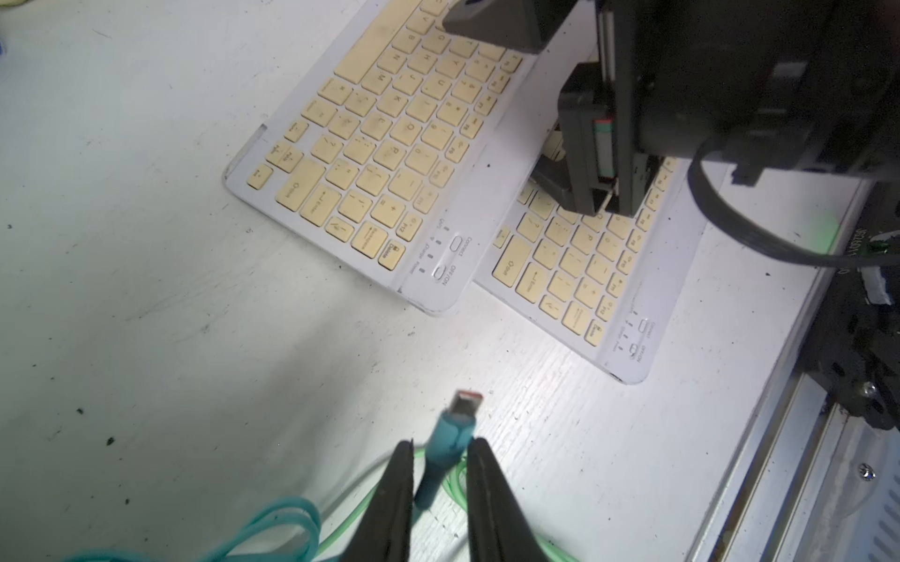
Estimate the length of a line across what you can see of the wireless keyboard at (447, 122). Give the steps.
Real size ≈ 14.6 cm
Endpoints: (326, 50), (529, 172)
Size in pixels = √((529 - 326)² + (172 - 50)²) = 237 px
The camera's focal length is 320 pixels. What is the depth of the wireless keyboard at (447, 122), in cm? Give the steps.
Distance from the camera = focal length · real size / size in pixels = 320 · 14.6 / 237 = 19.7 cm
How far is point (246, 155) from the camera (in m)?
0.180
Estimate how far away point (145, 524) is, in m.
0.147
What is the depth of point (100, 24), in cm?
18.5
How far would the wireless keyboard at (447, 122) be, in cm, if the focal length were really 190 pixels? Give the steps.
Distance from the camera = focal length · real size / size in pixels = 190 · 14.6 / 237 = 11.7 cm
